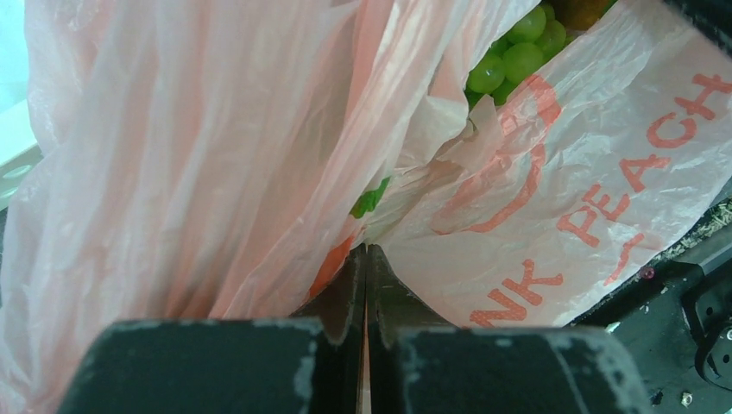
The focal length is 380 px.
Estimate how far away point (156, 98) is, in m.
0.129
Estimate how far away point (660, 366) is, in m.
0.259
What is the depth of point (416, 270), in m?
0.166
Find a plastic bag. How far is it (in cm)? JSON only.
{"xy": [517, 226], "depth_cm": 16.6}
